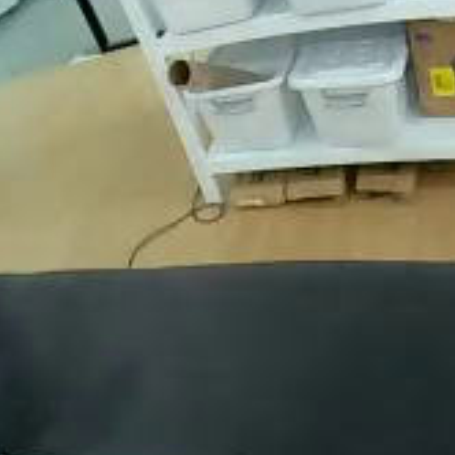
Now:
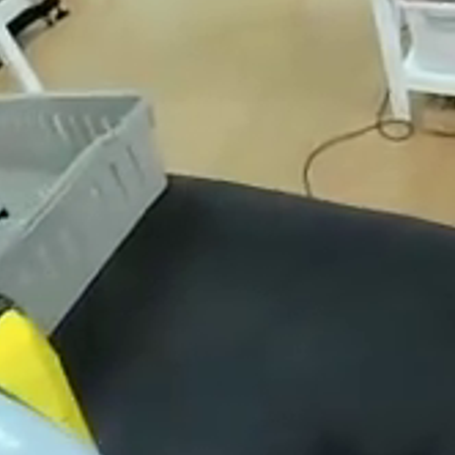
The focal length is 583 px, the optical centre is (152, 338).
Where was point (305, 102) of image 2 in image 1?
[129, 204]
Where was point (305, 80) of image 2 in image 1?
[129, 184]
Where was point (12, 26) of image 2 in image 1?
out of view
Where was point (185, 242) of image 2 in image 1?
out of view
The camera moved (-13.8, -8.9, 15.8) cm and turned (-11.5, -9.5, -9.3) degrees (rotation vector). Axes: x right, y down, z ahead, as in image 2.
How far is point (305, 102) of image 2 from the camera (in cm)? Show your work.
Match in image 1: (129, 204)
Lens distortion: too large to triangulate
Depth: about 172.2 cm
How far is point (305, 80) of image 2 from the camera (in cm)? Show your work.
Match in image 1: (129, 184)
Lens distortion: too large to triangulate
Depth: about 179.2 cm
